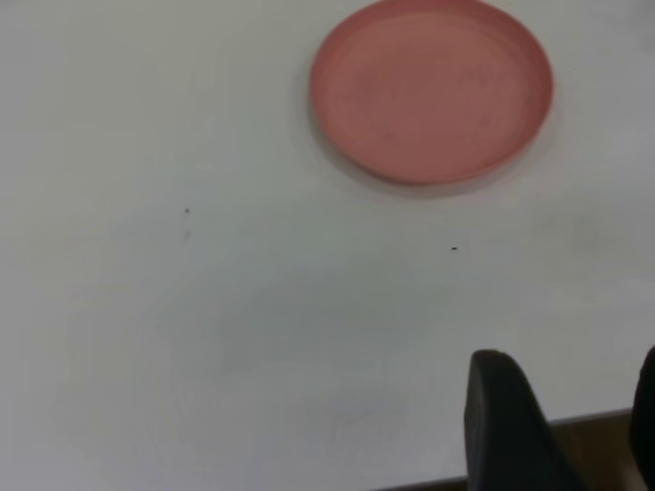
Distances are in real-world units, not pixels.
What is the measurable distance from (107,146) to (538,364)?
37.9cm

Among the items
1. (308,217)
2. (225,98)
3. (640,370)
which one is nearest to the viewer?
(640,370)

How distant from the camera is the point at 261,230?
486 mm

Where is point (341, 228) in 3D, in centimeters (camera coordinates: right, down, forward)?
(0.5, -1.9, 48.3)

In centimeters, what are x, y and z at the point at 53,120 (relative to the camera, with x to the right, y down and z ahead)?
(-23.9, -11.3, 53.8)

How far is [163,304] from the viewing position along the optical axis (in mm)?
463

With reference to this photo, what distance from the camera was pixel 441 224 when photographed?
0.48 meters

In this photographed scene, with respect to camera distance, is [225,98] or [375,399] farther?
[225,98]

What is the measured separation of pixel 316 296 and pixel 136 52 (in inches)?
11.35

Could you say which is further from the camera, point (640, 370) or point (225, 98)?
point (225, 98)

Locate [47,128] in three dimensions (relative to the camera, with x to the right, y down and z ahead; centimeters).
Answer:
(-24.2, -10.6, 53.5)

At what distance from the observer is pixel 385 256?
18.57 inches

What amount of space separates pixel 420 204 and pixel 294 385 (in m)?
0.17

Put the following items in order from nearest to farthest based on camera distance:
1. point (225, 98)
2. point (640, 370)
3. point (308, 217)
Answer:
point (640, 370), point (308, 217), point (225, 98)

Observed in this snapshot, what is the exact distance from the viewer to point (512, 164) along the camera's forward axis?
19.73 inches

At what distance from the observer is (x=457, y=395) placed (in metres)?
0.42

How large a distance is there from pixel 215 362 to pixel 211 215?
0.392 feet

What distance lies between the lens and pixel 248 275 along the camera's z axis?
0.47 meters

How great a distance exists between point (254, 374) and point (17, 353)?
6.72 inches

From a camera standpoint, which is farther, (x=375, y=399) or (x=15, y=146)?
(x=15, y=146)

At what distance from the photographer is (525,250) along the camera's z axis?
18.45 inches

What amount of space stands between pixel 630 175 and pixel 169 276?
0.36m

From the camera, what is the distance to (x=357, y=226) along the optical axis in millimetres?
483
